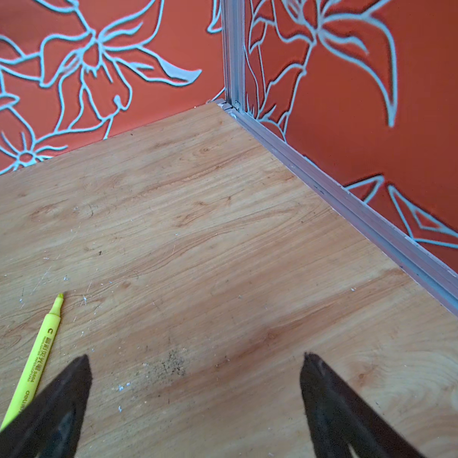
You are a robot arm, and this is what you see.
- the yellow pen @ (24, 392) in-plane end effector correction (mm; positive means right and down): -145, +133
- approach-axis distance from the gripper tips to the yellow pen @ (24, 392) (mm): 75
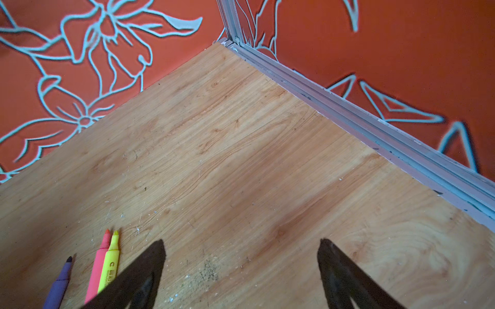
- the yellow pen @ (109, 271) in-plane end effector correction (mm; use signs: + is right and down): -164, +137
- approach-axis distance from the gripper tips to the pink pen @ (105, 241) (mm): 101
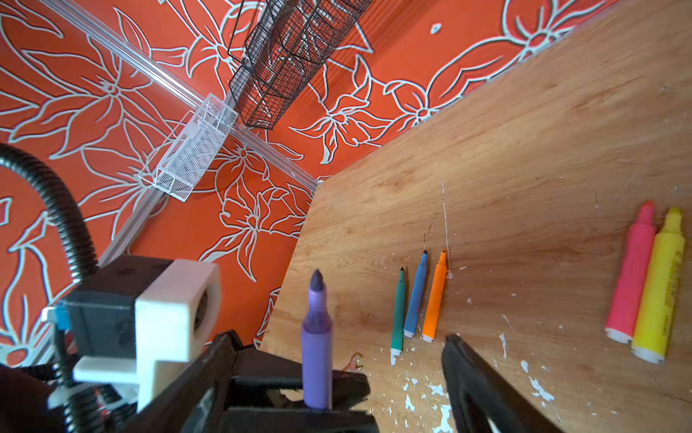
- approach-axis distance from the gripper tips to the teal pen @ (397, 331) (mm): 181
